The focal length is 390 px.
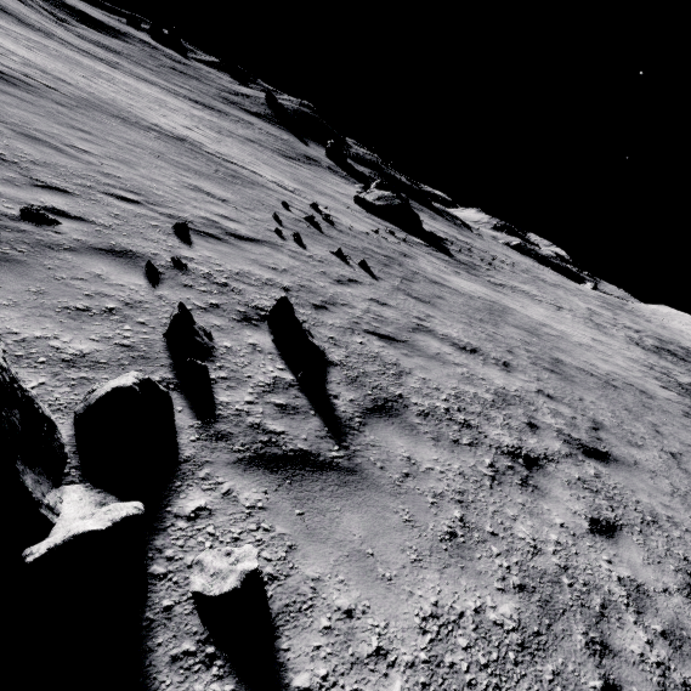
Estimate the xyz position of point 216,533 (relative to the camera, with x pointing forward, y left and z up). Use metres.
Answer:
(2.48, 0.82, -1.20)

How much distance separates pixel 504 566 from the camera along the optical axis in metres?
3.31

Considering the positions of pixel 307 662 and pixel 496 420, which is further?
pixel 496 420

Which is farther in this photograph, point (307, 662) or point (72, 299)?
point (72, 299)

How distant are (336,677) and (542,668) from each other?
1583mm

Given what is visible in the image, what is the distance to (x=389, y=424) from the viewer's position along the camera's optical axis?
14.8 feet

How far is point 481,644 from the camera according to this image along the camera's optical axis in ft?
8.48

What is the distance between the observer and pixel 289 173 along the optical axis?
28.3 m

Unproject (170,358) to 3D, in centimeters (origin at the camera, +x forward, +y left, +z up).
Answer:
(385, 171, -13)

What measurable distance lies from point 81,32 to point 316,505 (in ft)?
251

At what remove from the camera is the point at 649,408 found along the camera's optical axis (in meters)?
11.4

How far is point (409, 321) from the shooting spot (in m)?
8.60

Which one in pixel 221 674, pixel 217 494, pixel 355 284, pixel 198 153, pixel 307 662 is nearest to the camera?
pixel 221 674

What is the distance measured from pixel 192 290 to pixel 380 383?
2844 millimetres

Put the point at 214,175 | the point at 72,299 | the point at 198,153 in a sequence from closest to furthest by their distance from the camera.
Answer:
the point at 72,299 < the point at 214,175 < the point at 198,153

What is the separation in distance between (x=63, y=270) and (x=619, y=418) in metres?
11.1

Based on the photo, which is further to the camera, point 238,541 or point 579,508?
point 579,508

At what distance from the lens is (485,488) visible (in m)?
4.21

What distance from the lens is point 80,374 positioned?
318 cm

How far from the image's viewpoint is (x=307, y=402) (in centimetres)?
420

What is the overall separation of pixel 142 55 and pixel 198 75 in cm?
1146

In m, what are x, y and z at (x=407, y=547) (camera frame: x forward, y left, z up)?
(3.05, -0.50, -1.60)

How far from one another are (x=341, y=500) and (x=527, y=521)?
2.20 m
